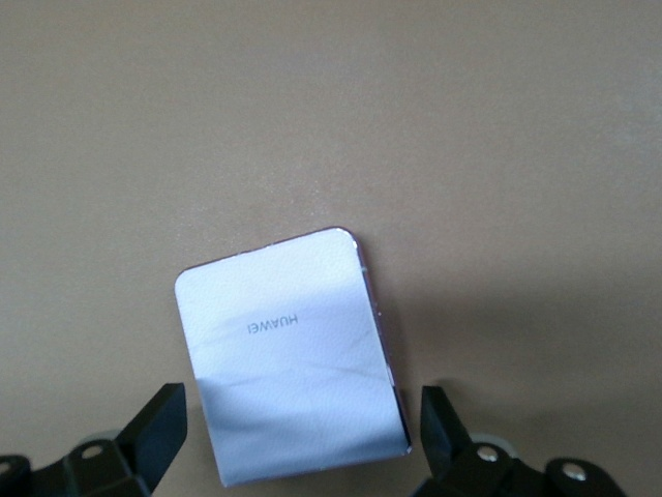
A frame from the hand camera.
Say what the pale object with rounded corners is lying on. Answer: It is lying on a plain beige-brown surface.
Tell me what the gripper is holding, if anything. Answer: The gripper isn't holding anything; its black jaws are open.
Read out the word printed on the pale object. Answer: HUAWEI, printed upside down
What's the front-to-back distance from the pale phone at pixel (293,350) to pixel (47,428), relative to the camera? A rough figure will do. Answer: Looks like 4cm.
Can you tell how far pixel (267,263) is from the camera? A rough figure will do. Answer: Roughly 14cm.
